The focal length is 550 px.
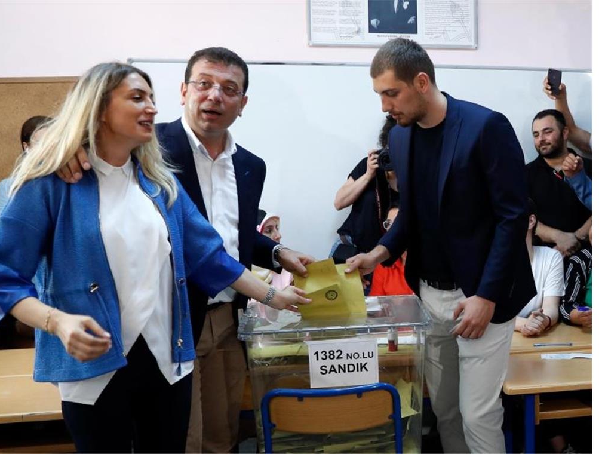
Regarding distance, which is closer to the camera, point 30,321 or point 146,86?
point 30,321

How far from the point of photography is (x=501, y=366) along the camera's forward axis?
1808 mm

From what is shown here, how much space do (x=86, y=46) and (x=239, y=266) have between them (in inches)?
71.3

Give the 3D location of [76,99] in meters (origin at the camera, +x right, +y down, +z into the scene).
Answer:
(-0.49, -0.28, 1.18)

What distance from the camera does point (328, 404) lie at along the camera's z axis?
1.39 m

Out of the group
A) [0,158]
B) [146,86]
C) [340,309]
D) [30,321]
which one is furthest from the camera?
[0,158]

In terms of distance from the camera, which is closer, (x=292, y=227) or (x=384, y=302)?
(x=384, y=302)

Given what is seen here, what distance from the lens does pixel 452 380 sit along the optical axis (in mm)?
1967

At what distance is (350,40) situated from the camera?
2.85 m

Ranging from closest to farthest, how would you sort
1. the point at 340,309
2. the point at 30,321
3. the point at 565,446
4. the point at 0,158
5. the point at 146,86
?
the point at 30,321 → the point at 146,86 → the point at 340,309 → the point at 565,446 → the point at 0,158

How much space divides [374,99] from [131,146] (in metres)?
1.91

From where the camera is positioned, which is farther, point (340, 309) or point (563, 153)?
point (563, 153)

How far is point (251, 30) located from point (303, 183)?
2.72 ft

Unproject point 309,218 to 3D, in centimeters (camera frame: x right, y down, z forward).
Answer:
(3, -4, 293)

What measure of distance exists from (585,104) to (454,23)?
912 millimetres

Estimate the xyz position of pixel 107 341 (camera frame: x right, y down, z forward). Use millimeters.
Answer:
(-368, 216, 1023)

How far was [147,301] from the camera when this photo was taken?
3.99 ft

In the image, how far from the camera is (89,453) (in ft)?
3.97

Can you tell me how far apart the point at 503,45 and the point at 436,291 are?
1770mm

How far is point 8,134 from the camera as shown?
281cm

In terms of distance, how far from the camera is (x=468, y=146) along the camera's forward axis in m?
1.65

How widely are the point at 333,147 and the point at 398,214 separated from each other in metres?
1.10

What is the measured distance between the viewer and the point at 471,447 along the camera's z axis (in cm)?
185
